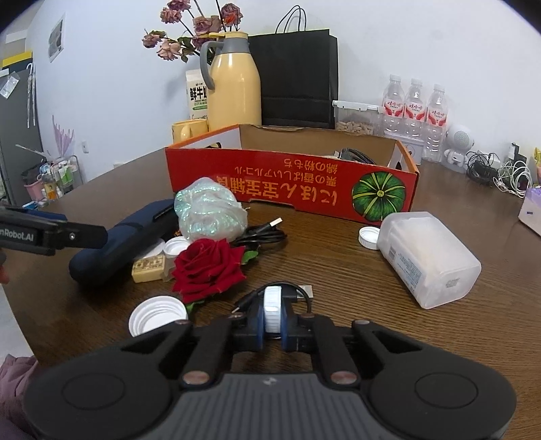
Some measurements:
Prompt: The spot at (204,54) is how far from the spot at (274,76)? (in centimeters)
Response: Around 21.4 centimeters.

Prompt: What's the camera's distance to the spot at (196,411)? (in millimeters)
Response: Around 43 millimeters.

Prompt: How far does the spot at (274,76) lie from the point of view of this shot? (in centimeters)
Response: Around 57.4 centimeters.

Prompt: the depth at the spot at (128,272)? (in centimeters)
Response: Around 20.6 centimeters.

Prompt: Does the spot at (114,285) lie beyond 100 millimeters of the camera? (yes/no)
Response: Yes.

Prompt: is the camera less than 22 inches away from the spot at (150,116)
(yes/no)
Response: No.

